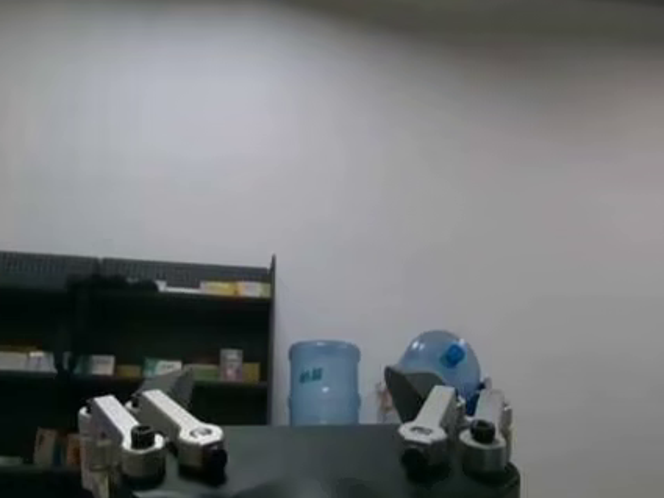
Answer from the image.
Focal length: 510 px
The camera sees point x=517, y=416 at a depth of 2.3 metres.
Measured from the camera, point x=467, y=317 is 2.4 metres away.
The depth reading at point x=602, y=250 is 2.6 metres.
